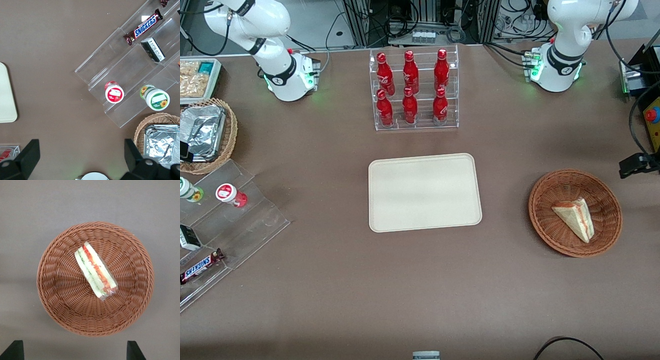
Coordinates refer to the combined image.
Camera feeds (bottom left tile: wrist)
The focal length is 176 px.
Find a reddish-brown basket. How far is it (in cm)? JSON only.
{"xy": [79, 298], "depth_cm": 49.2}
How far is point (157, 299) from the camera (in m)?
0.508
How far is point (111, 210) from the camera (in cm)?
45.4
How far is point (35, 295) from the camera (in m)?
0.504
